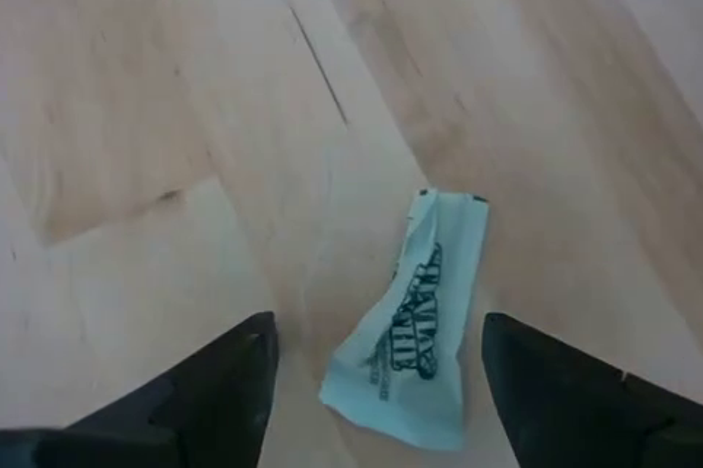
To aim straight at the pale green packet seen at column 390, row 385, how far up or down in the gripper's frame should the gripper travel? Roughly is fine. down 9 mm
